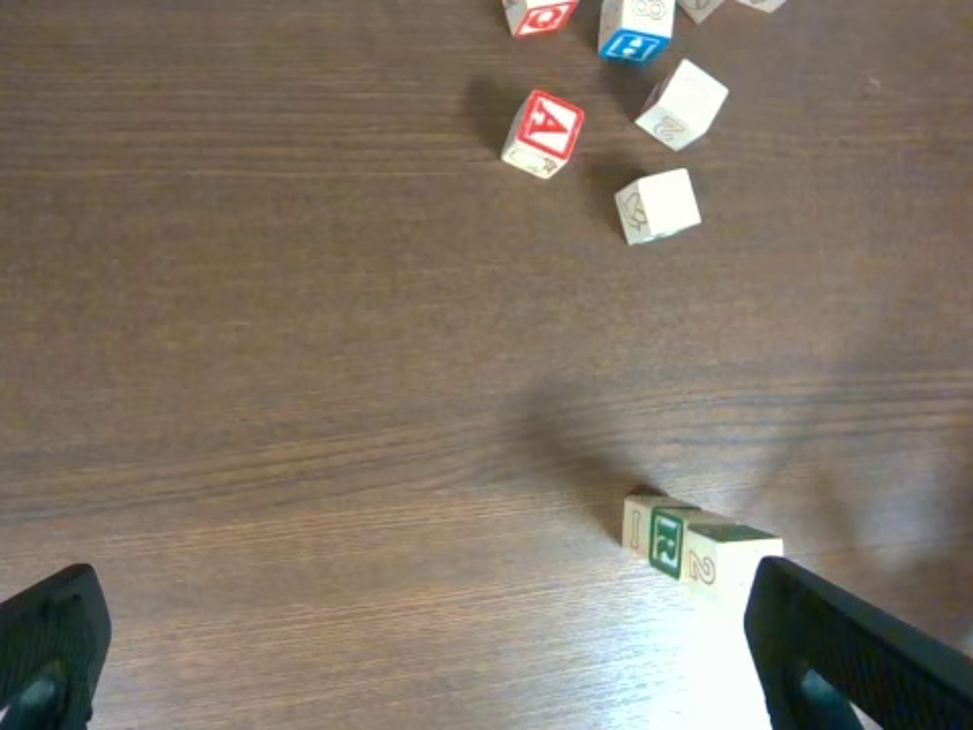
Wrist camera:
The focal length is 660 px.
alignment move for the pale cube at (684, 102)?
Go 5.3 inches right and 1.8 inches up.
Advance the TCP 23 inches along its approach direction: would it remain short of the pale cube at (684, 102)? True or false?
false
